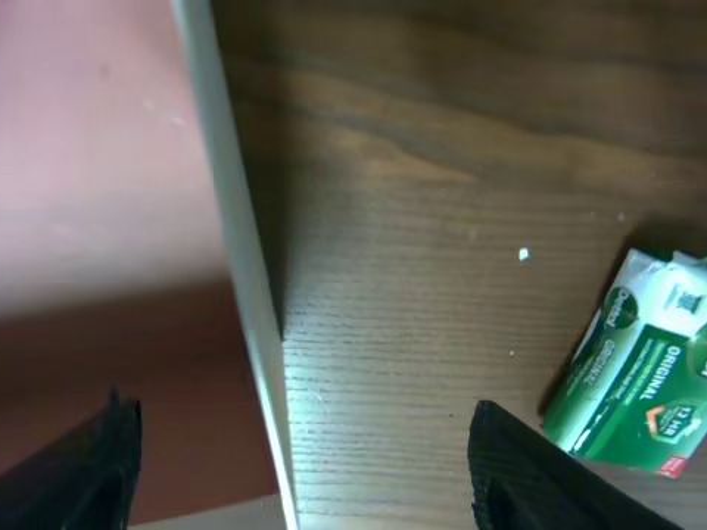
The estimated depth of the spot at pixel (195, 240) from the camera is 17 centimeters.
Measured in 3D, the distance from the spot at pixel (470, 77) to the spot at pixel (367, 283) is 8 centimeters.
Measured from the camera, the spot at pixel (679, 124) is 19 centimeters away.
From the lens, the spot at pixel (550, 105) is about 18 centimeters away.
The camera sees the spot at pixel (470, 77) at a depth of 17 centimeters.
The straight-line distance between the spot at pixel (550, 105) and the spot at pixel (679, 124) is 5 centimeters.
